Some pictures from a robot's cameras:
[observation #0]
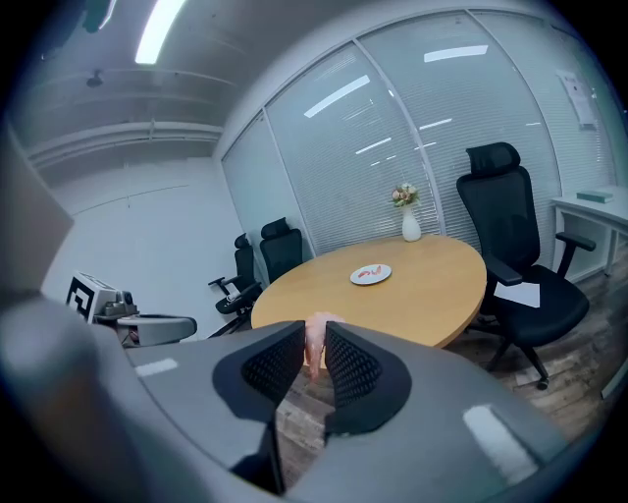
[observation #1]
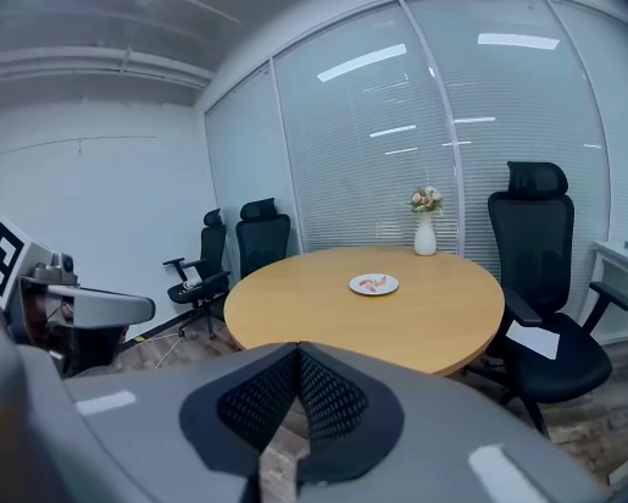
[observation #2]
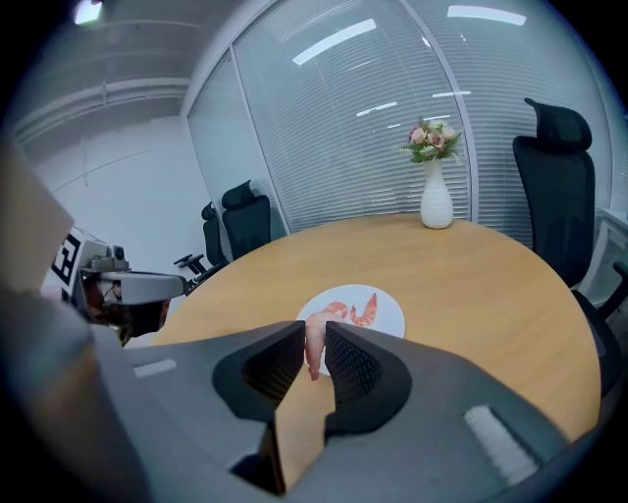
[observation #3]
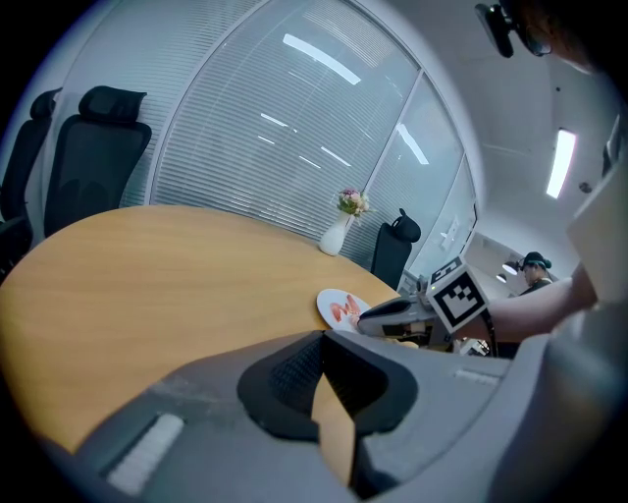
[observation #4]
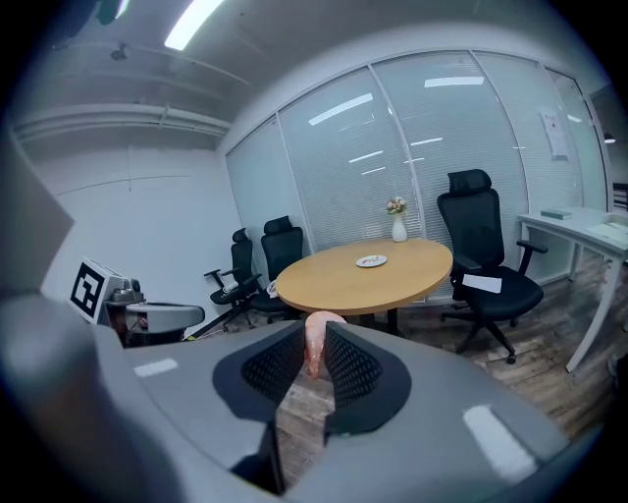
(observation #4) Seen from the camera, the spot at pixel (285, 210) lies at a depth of 5.2 ft.
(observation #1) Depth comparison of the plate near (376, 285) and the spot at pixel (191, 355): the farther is the spot at pixel (191, 355).
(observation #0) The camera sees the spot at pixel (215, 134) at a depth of 5.2 ft.
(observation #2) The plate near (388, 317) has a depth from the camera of 0.6 ft.
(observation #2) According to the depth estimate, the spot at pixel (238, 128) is 2.7 ft from the camera.
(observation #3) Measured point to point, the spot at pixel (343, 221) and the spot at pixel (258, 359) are 2.0 ft apart.
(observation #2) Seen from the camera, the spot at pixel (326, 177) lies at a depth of 2.4 ft.
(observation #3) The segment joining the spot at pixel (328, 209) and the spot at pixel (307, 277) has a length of 1.8 ft.
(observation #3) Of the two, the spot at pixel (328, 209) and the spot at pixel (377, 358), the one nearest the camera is the spot at pixel (377, 358).
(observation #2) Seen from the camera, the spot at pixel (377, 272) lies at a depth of 0.9 ft.
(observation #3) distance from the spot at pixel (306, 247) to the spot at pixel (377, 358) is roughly 1.8 ft
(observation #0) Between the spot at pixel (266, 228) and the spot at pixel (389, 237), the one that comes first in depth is the spot at pixel (389, 237).
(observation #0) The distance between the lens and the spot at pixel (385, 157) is 2.7 ft.
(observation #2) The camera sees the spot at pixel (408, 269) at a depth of 0.8 ft.
